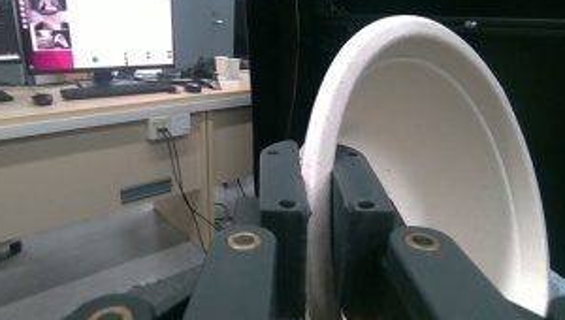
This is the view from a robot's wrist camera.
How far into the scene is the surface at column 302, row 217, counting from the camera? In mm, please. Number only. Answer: 78
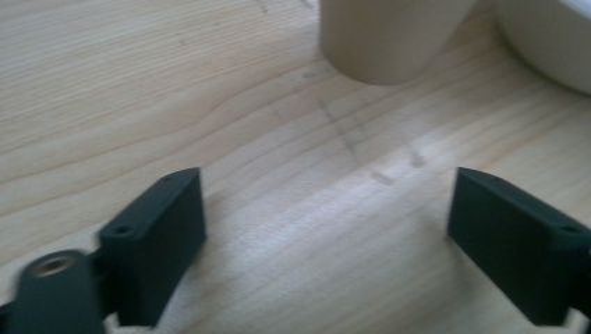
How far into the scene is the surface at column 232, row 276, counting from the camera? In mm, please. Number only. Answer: 105
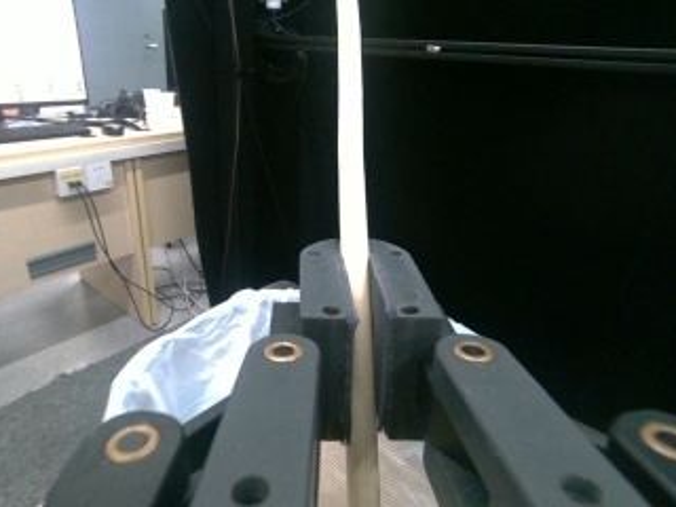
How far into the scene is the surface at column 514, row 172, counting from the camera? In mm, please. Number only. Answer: 1063
